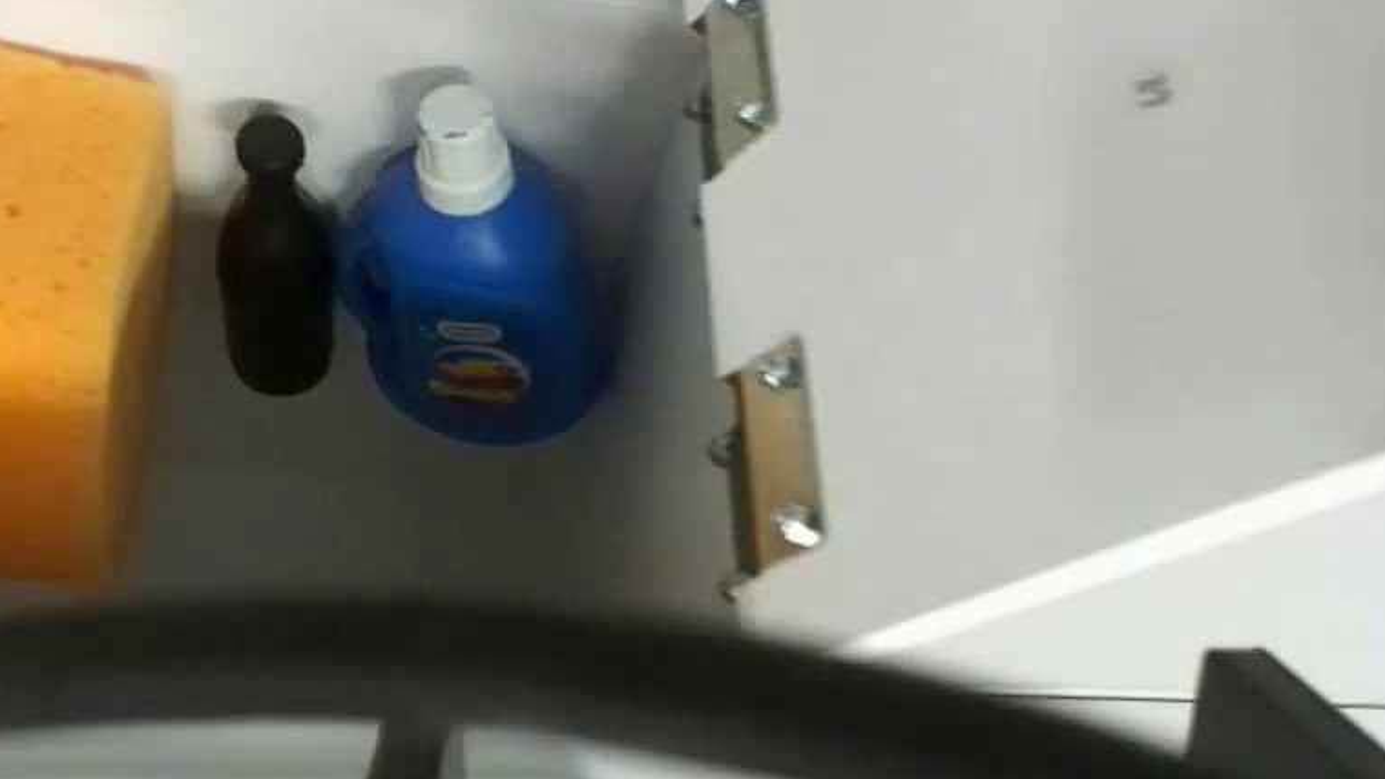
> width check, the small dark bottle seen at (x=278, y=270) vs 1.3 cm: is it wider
Yes.
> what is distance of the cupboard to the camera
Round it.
42 cm.
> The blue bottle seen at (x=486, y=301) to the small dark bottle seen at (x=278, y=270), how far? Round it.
6 cm.
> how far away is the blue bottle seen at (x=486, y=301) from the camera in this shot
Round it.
36 cm.
